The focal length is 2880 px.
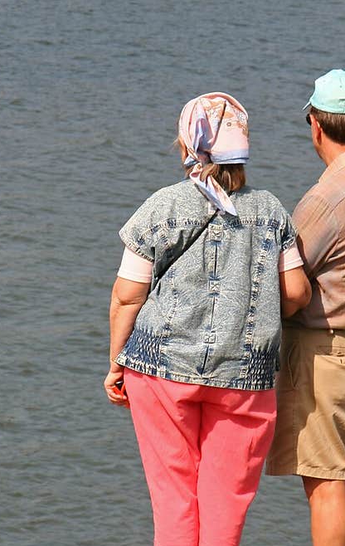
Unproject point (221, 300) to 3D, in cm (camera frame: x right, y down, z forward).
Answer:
(15, 8, 870)

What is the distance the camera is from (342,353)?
30.1ft

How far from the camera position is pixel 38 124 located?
28.9 metres

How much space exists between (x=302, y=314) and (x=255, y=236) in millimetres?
575

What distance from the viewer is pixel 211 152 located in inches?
339

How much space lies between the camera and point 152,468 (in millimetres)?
9089

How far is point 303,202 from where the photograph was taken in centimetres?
905

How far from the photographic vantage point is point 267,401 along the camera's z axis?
29.5 ft

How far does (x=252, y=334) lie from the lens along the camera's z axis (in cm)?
875

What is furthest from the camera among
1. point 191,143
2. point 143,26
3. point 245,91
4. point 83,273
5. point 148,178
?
point 143,26

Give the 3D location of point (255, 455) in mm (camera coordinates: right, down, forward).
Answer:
(259, 575, 9051)

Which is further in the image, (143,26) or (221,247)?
(143,26)

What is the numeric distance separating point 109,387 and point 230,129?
1.09 metres

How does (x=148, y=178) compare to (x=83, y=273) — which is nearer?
(x=83, y=273)

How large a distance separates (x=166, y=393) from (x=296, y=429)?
643 mm

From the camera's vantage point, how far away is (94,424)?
18.0 m

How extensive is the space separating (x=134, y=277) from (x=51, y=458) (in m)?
8.52

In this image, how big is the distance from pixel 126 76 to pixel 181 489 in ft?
77.4

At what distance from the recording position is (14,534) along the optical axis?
15.7m

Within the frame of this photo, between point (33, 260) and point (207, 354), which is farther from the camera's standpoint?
point (33, 260)

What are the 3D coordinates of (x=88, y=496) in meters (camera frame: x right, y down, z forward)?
(-0.48, 1.27, 16.42)

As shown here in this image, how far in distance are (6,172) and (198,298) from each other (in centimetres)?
1767

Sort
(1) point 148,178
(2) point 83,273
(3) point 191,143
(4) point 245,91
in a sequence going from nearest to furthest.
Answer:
1. (3) point 191,143
2. (2) point 83,273
3. (1) point 148,178
4. (4) point 245,91
